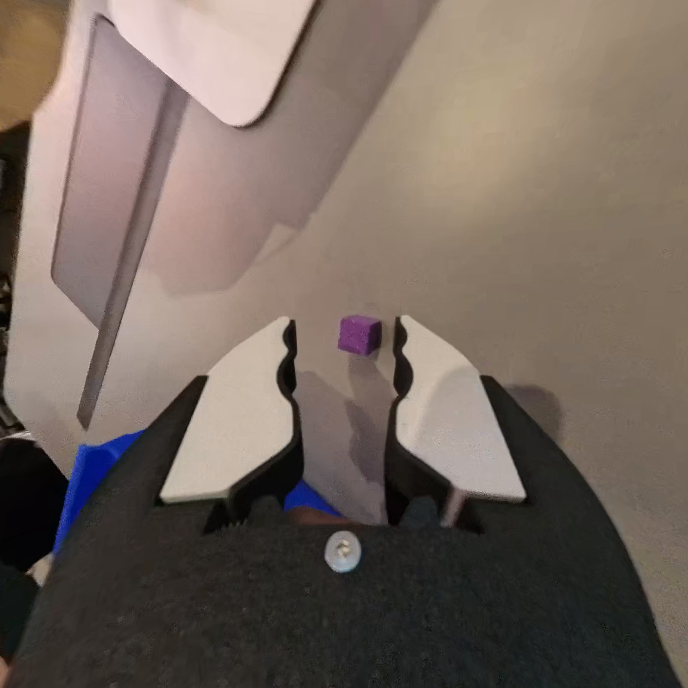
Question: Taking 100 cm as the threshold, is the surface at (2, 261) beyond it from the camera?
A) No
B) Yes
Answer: B

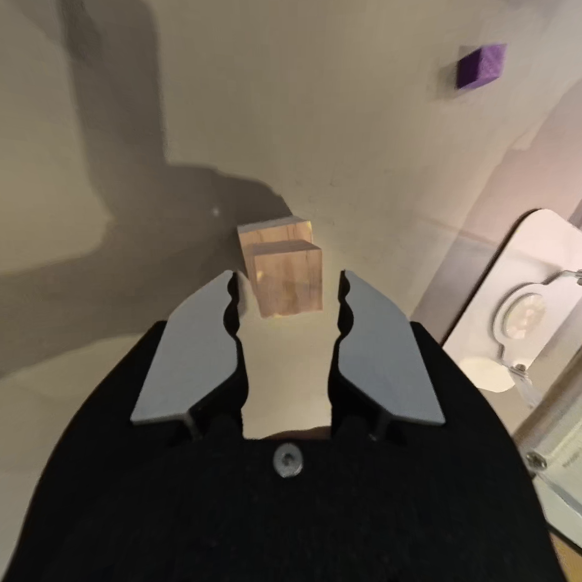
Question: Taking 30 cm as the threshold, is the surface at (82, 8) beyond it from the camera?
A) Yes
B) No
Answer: B

